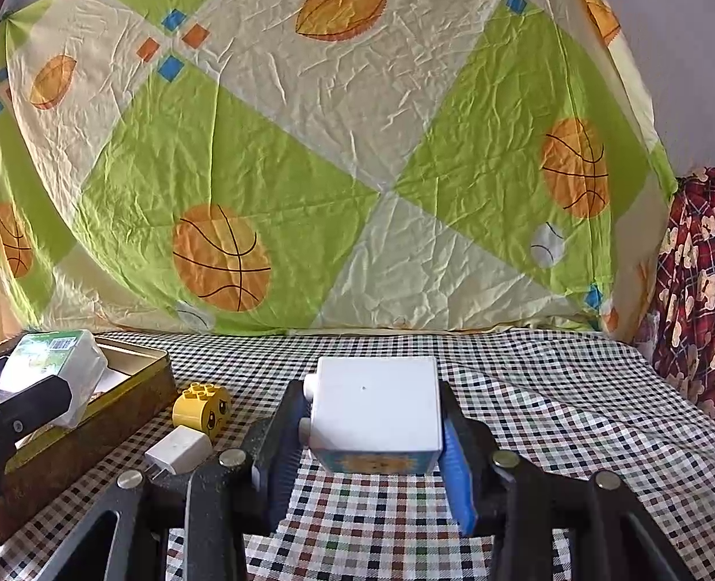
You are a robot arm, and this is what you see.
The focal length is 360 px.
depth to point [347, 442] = 89 mm
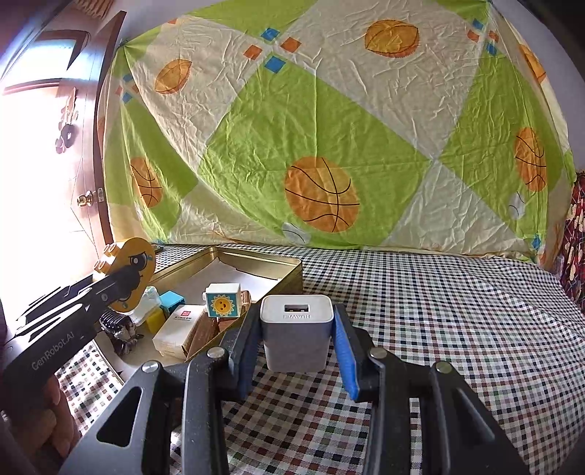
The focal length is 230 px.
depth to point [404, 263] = 419 mm
